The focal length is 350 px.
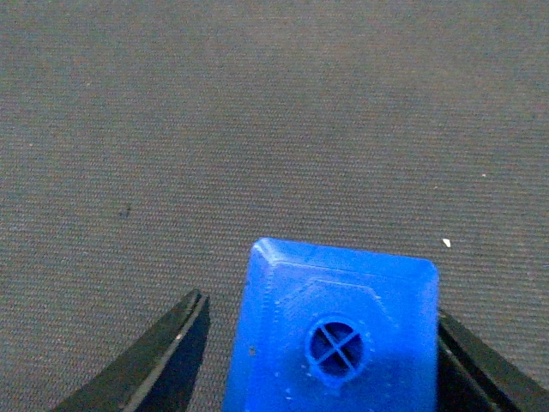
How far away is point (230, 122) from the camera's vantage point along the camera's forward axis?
17.4 centimetres

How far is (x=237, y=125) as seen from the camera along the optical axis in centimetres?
17.3

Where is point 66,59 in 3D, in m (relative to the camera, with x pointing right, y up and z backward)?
(-0.118, 0.085, -0.189)

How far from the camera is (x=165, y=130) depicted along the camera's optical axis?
0.576 ft

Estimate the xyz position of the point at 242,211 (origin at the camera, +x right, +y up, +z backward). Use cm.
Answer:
(-1.8, 0.1, -15.4)

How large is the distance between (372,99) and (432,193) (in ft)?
0.189

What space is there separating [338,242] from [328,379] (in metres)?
0.085

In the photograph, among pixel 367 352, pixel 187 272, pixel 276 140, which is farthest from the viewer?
pixel 276 140

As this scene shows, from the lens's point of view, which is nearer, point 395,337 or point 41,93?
point 395,337

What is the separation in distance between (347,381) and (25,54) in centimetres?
23.1

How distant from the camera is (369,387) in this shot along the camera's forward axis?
69mm

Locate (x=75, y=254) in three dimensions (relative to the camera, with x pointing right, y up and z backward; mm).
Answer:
(-93, -18, -155)

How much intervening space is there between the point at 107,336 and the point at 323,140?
130 millimetres

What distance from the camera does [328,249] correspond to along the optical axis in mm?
83

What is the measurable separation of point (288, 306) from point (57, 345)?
4.84 inches

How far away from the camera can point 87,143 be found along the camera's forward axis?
0.172 meters

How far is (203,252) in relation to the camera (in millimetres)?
146

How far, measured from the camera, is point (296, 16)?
202mm

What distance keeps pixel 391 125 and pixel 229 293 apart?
11.1 centimetres

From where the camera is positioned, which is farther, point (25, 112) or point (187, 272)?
point (25, 112)

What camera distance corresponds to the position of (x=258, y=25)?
0.199 metres

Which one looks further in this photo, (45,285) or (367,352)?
(45,285)

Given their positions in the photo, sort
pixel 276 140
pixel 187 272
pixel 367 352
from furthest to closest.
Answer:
pixel 276 140
pixel 187 272
pixel 367 352
